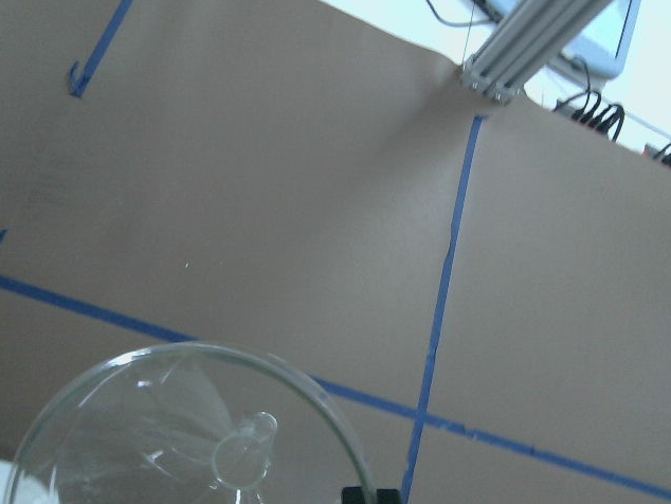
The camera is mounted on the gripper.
**What's the length of the vector from the spot at x=399, y=144 to the spot at x=442, y=123?
A. 244 mm
B. 127 mm
C. 66 mm**
C.

**Guess how far the spot at x=470, y=230 is from the lens.
A. 540 mm
B. 991 mm
C. 294 mm**
A.

**Distance of the spot at x=261, y=142 relative to the spot at x=453, y=472?
A. 813 mm
B. 169 mm
C. 371 mm
D. 77 mm**
C.

**Estimate the camera's range to the spot at x=453, y=472.
A. 461 mm
B. 266 mm
C. 800 mm**
A.

**camera to the spot at x=433, y=470 distance pls
A. 237 mm
B. 1685 mm
C. 456 mm
D. 877 mm**
C.

